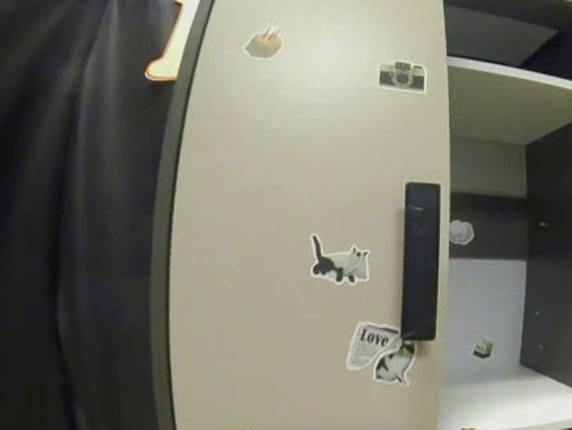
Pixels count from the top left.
depth from camera for the spot at pixel (244,147)
A: 53.0 cm
B: 35.0 cm
Answer: B
Give me the range from the camera to the shelves at pixel (518,403).
A: 24.9 cm
B: 15.7 cm
C: 39.3 cm
D: 10.0 cm
Answer: C
From the camera, how far is the dark vertical handle at pixel (420,258)?
A: 30.1 cm
B: 49.9 cm
C: 82.7 cm
Answer: A
closer one? the spot at pixel (121,261) / the spot at pixel (479,97)
A: the spot at pixel (479,97)
B: the spot at pixel (121,261)
Answer: A
How far from the camera would you say the spot at pixel (533,83) is?
A: 22.3 cm
B: 38.4 cm
Answer: B
Say the depth of the spot at pixel (550,378).
A: 47.4 cm
B: 29.0 cm
Answer: A
Tell me if the spot at pixel (303,146) is beyond 10 cm from the camera.
A: No
B: Yes
Answer: B
